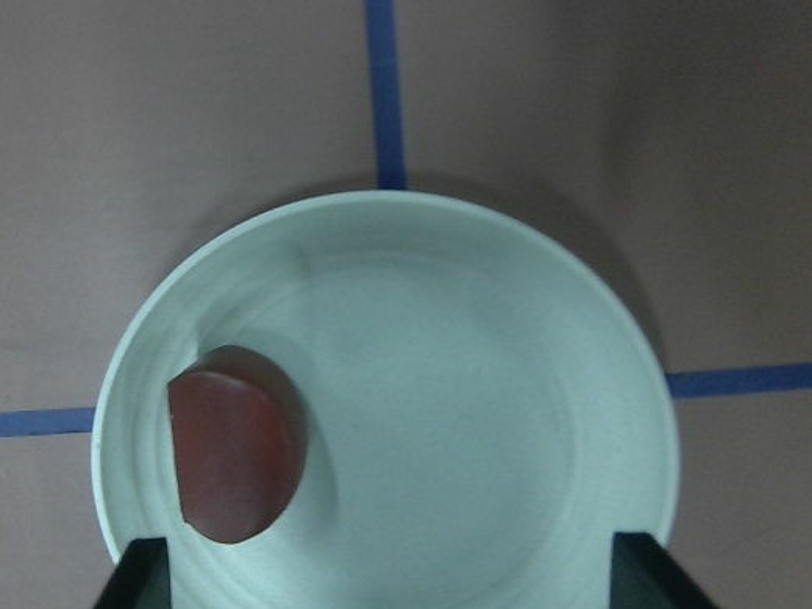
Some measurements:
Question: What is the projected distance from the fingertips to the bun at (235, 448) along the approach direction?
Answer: 6.4 cm

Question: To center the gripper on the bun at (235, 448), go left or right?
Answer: left

